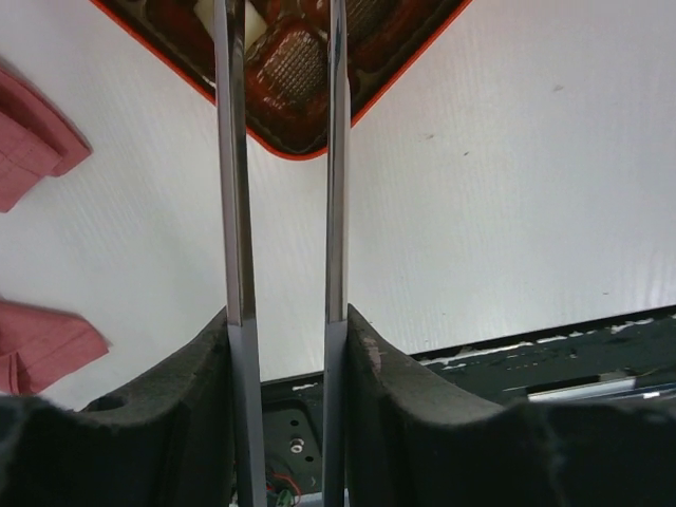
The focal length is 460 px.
### Estimate how far the orange compartmented box at [395, 26] sits to the left or right of the gripper tips.
right 44 millimetres

### Along the approach direction, how far is the orange compartmented box at [395, 26] past the fingertips?
112 millimetres

